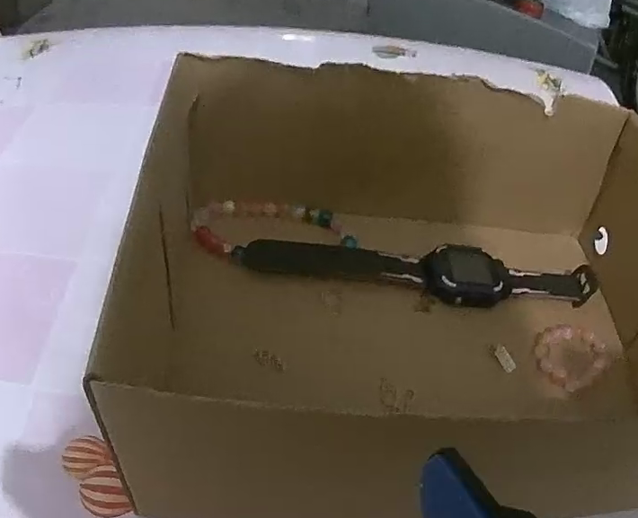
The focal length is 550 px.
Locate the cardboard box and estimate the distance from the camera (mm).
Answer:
(379, 481), 184 mm

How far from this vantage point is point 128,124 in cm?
43.4

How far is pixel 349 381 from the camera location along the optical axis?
286mm

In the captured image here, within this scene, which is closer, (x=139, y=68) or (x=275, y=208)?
(x=275, y=208)

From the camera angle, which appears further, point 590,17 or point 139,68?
point 590,17

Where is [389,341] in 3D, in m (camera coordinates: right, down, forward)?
(0.040, 0.046, 0.308)

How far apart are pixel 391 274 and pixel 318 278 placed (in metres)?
0.04

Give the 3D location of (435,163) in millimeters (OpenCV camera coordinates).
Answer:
(77, -62, 353)

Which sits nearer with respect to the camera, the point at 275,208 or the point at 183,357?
the point at 183,357

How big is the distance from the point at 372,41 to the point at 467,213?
12.61 inches

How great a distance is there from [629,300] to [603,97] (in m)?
0.40

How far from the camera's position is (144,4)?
77.61 inches

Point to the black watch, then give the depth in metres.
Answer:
(447, 271), 0.333 metres

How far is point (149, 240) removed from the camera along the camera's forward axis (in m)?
0.20

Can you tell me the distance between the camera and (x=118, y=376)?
0.17m

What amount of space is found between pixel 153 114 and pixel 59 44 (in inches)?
8.84

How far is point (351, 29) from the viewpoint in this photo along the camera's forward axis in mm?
1952

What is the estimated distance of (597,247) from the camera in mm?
374

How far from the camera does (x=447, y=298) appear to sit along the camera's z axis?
0.33 metres

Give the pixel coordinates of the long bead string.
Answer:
(261,210)
